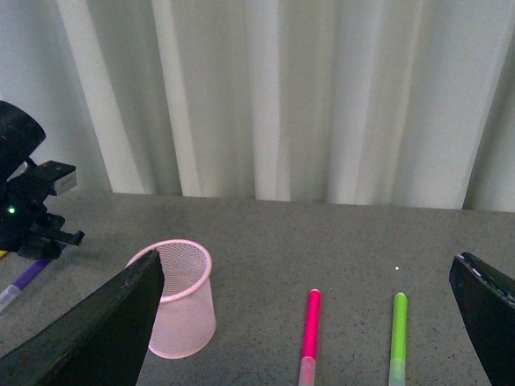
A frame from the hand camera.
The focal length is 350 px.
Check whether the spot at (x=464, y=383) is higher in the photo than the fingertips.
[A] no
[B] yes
A

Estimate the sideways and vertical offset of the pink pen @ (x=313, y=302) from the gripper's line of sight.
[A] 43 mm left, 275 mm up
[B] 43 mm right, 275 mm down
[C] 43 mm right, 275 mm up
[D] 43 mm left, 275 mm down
B

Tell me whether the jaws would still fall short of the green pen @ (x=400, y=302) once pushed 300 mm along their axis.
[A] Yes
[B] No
B

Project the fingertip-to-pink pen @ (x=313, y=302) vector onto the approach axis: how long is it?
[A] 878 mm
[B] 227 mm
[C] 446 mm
B

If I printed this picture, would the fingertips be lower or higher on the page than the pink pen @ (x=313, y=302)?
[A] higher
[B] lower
A

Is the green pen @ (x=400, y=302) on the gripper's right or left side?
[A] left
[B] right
B

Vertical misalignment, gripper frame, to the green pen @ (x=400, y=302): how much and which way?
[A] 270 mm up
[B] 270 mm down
B

